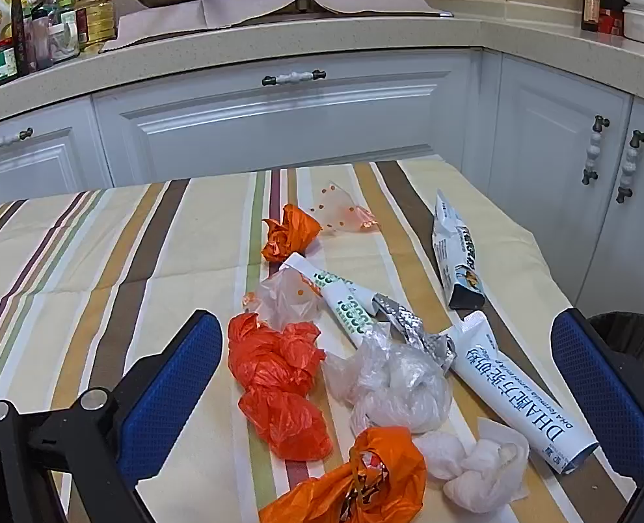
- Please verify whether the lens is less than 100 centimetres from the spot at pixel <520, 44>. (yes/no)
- Yes
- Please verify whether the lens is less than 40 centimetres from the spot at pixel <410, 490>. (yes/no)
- Yes
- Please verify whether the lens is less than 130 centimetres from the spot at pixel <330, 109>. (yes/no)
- Yes
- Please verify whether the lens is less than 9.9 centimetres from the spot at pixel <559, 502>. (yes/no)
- No
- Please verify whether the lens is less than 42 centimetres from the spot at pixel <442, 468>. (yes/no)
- Yes
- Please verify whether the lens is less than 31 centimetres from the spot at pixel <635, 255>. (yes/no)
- No
